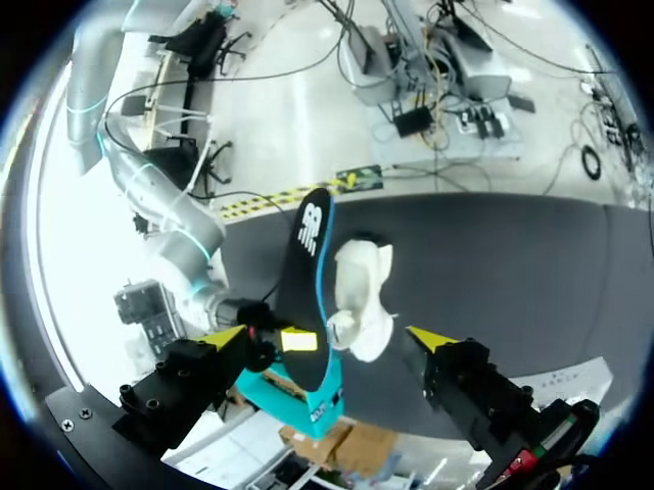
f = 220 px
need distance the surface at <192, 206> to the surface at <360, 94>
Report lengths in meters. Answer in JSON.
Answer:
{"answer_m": 0.90}
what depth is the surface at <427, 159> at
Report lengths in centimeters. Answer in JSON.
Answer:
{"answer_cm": 92}
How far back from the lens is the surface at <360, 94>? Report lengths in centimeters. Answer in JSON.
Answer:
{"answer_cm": 82}
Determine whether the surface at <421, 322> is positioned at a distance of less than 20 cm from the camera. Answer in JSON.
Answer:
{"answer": false}
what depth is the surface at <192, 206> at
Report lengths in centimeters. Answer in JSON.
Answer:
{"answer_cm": 35}
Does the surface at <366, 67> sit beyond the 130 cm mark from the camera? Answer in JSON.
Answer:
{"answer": false}
